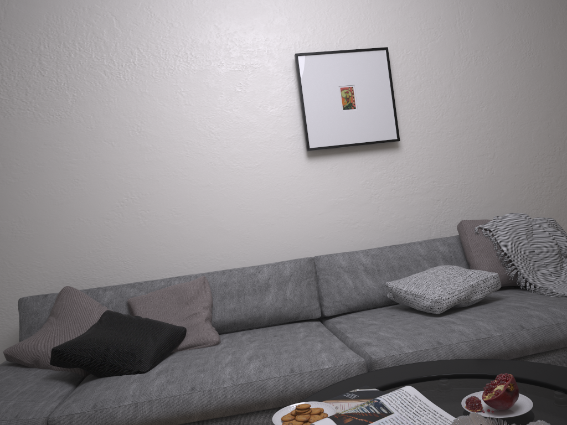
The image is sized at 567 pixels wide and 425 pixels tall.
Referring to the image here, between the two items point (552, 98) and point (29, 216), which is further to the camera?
point (552, 98)

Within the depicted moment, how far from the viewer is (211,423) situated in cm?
169

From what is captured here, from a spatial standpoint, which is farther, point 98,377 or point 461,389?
point 98,377

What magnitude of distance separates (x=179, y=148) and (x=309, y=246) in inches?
37.4

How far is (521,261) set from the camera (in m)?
2.53

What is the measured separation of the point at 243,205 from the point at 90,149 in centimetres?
90

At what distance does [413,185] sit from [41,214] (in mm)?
2154

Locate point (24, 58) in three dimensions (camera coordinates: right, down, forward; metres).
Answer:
(-1.52, -0.85, 2.68)

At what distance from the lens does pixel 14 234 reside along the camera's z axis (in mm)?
2647

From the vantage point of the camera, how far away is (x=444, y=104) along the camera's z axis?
310cm

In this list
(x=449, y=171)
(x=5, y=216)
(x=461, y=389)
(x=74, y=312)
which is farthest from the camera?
(x=449, y=171)

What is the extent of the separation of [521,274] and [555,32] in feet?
5.85

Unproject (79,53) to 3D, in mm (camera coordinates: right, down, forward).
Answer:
(-1245, -885, 2729)

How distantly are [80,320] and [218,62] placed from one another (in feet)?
5.24

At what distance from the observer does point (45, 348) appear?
2.09 metres

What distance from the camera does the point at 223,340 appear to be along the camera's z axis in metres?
2.29

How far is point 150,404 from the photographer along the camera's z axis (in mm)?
1650

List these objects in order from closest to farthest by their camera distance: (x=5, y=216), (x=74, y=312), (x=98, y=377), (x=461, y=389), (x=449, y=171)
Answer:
(x=461, y=389)
(x=98, y=377)
(x=74, y=312)
(x=5, y=216)
(x=449, y=171)

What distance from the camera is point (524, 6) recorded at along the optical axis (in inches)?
127

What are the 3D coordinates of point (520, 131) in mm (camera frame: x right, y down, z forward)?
(1415, -527, 3190)

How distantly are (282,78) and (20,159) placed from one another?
152 centimetres

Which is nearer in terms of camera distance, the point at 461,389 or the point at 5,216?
the point at 461,389

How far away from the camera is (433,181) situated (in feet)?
10.1
